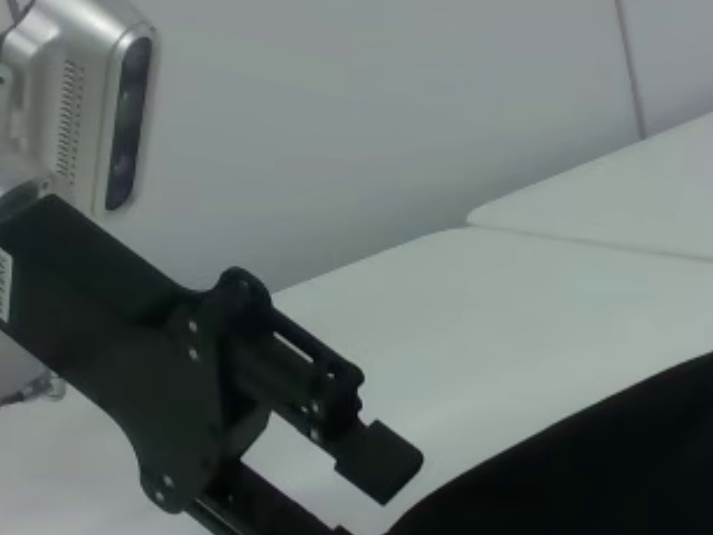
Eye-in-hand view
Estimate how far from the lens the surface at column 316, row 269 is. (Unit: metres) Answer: Approximately 0.899 metres
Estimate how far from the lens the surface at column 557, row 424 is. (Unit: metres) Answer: Approximately 0.529 metres
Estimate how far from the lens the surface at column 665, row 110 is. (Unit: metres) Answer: Approximately 0.996 metres
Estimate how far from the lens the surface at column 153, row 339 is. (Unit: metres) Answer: Approximately 0.410 metres
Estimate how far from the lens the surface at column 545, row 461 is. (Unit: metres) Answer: Approximately 0.499 metres
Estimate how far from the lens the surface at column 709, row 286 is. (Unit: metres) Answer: Approximately 0.647 metres
